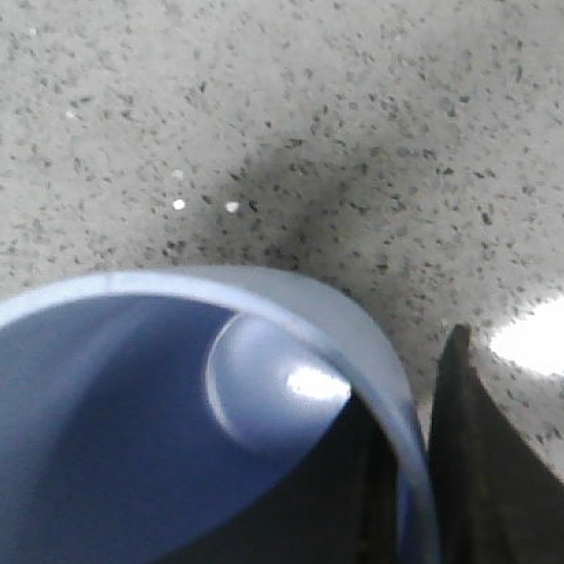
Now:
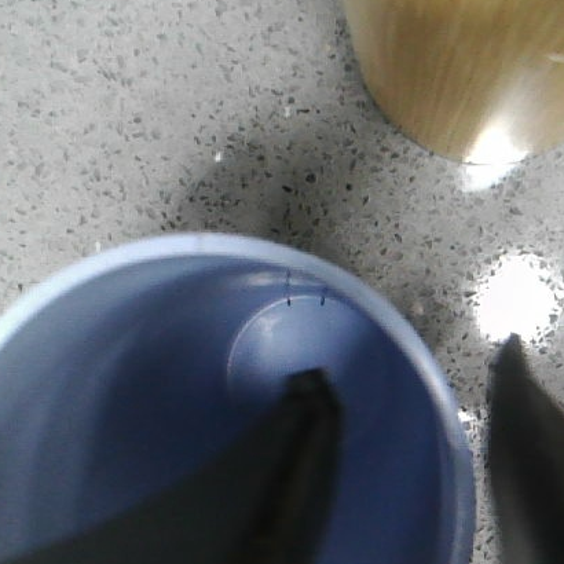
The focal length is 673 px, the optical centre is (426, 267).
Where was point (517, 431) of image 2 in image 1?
on the gripper
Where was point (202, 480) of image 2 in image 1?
on the gripper
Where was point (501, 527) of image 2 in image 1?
on the gripper
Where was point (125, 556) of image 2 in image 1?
on the gripper
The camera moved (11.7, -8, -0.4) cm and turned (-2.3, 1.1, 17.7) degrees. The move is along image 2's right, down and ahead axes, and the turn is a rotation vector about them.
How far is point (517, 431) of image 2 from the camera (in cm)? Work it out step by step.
In image 1: it moves with the camera, so can't triangulate
Depth by eye ≈ 10.3 cm
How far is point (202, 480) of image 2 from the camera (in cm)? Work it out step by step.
In image 1: it moves with the camera, so can't triangulate
Depth by eye ≈ 8.2 cm
